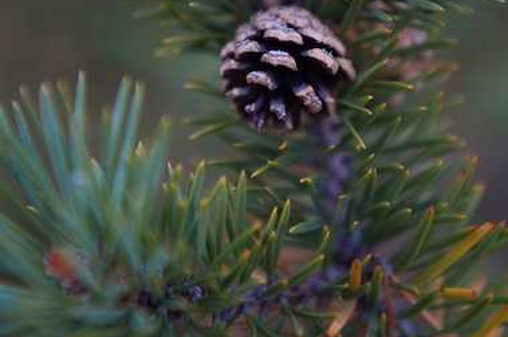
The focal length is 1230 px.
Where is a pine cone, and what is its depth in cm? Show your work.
Pixel: (283, 67)
Opposite edges: (224, 88), (343, 46)
Span in pixels = √((343 - 224)² + (88 - 46)²) = 126 px
Real span ≈ 3.3 cm
Distance from the camera = focal length × real span / span in pixels = 1230 × 3.3 / 126 = 32.2 cm
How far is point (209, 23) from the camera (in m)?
0.353
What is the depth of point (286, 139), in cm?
34.9
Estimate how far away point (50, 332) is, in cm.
26.6
